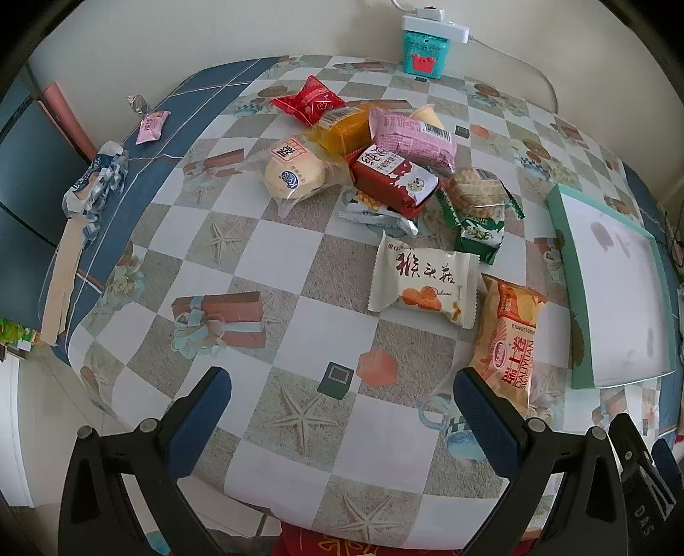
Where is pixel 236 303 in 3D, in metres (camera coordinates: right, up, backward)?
(-0.088, -0.008, -0.210)

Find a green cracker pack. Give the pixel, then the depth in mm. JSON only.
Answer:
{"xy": [479, 214], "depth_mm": 194}

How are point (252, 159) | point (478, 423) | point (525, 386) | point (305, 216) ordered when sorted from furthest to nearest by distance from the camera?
point (252, 159) → point (305, 216) → point (525, 386) → point (478, 423)

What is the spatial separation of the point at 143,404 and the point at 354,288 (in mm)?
227

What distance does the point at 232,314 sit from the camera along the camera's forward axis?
0.678 ft

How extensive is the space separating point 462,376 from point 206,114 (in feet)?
1.62

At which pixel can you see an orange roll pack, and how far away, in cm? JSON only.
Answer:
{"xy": [509, 338], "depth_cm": 15.2}

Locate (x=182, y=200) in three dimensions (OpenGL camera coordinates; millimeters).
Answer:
(-188, 110, -256)

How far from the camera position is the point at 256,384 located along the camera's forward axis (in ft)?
0.60

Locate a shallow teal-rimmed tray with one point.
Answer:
(573, 295)

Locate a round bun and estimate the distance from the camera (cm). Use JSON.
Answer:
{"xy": [295, 175], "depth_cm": 19.8}

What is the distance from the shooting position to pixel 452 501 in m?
0.14

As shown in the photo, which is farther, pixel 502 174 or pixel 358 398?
pixel 502 174

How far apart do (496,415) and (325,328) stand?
0.15 meters

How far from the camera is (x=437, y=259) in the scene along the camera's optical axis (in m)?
0.20

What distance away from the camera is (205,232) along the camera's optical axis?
0.780 feet

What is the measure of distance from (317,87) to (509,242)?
0.30 m

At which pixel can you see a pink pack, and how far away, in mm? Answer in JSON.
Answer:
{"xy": [413, 139], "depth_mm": 212}

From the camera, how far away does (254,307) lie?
20.8 cm

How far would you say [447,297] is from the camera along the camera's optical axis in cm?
18.5

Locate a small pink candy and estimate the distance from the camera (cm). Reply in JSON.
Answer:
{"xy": [150, 126], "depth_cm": 29.2}

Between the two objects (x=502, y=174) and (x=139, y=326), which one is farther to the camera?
(x=502, y=174)

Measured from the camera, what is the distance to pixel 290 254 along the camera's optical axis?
223mm
